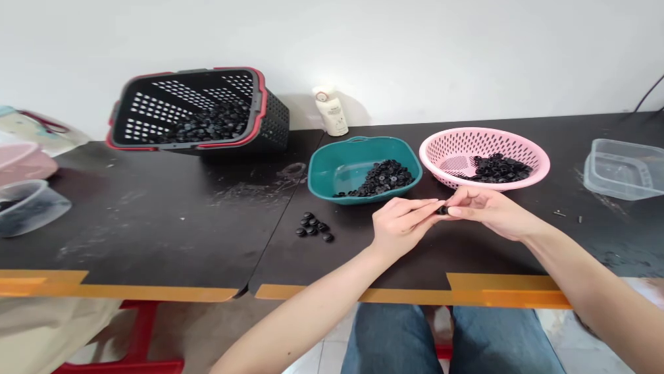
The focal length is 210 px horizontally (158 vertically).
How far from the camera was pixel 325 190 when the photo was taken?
442mm

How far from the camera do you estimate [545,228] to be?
0.699ft

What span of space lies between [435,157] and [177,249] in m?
0.578

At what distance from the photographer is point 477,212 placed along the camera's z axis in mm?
239

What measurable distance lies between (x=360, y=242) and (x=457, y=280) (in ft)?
0.559

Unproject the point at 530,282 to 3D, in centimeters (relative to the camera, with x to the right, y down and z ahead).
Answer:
(27.8, 18.2, 26.2)

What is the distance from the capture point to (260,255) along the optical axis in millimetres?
421

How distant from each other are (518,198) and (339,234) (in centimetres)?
36.2

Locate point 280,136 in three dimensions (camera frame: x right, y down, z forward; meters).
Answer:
(-0.137, -0.184, 0.595)

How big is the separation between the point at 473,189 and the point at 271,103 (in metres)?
0.530

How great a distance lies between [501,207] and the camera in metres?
0.232

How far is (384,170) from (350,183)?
0.088 meters

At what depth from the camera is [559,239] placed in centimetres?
20.6

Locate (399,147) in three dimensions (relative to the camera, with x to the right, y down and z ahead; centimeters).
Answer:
(15.0, -11.7, 43.6)

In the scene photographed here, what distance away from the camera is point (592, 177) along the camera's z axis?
11.94 inches

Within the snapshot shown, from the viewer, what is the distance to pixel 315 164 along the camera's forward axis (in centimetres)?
45.8

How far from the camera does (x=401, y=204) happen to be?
277mm
